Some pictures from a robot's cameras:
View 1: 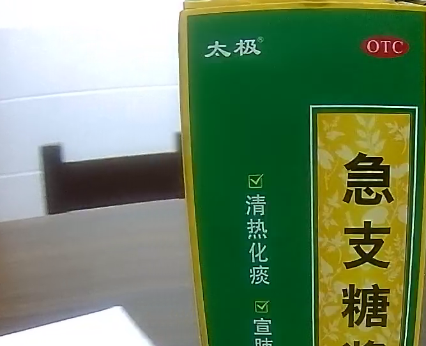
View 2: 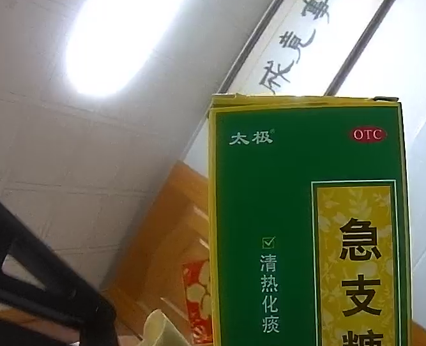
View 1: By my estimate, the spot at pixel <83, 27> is 1.79 m from the camera.
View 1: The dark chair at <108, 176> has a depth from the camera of 1.11 m.
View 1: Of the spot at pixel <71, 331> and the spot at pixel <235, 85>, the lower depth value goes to the spot at pixel <235, 85>.
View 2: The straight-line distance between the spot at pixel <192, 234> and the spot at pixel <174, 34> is 0.86 m.
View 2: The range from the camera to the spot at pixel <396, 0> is 1.89 m.
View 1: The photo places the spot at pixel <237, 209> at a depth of 0.09 m.
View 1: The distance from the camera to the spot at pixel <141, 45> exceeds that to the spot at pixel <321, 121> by 1.79 m.
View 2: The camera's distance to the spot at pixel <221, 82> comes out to 2.24 m.
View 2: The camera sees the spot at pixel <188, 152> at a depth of 2.32 m.
